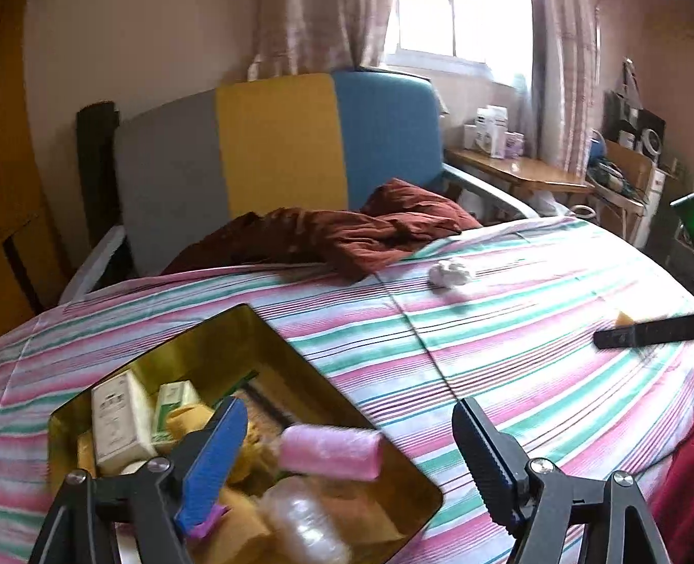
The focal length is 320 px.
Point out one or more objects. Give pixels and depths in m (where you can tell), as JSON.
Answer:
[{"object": "rumpled dark red blanket", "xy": [350, 233], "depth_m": 0.465}, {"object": "pink plastic roll", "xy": [333, 452], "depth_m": 0.174}, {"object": "cream rectangular box", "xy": [116, 424], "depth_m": 0.199}, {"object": "small green-and-white carton", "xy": [173, 405]}, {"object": "bright window", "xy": [453, 8]}, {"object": "gold metal tin", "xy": [228, 334], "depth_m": 0.329}]

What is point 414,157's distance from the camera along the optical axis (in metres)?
1.03

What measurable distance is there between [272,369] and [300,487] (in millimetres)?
156

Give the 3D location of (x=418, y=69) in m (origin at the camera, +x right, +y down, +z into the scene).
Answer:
(0.319, -0.979, 1.173)

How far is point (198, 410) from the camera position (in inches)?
8.39

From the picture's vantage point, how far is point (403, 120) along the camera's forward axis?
0.98 meters

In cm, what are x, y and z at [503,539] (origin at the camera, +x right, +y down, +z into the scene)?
(11.9, 18.8, 15.3)

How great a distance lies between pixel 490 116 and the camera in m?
1.13

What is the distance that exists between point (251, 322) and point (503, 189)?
1.09 metres

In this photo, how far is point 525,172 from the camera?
104.3cm

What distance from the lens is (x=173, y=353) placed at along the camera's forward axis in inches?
11.61

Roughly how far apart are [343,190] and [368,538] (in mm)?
955

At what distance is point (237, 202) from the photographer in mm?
921

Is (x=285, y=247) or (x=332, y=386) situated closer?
(x=332, y=386)

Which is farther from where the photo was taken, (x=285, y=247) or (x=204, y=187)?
(x=204, y=187)

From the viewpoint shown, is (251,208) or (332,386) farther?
(251,208)

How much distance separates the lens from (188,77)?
895 millimetres

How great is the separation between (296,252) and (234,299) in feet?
0.38
